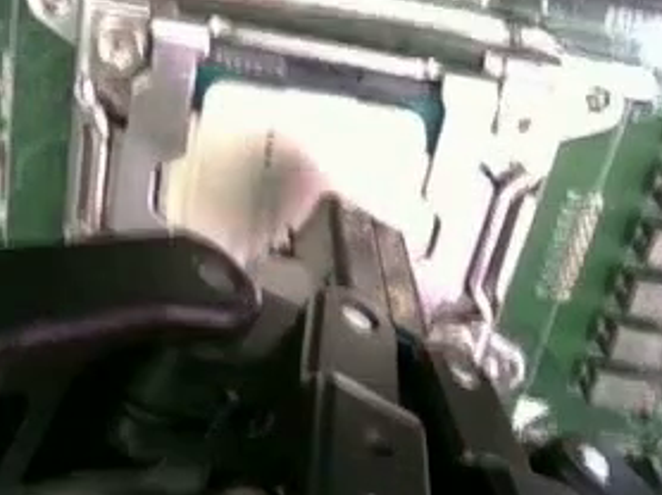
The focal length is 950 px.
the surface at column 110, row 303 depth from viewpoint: 10 centimeters
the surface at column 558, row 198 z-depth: 18 centimeters
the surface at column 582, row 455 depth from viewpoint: 12 centimeters
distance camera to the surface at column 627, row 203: 18 centimeters
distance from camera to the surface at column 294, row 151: 16 centimeters
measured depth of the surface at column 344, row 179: 17 centimeters
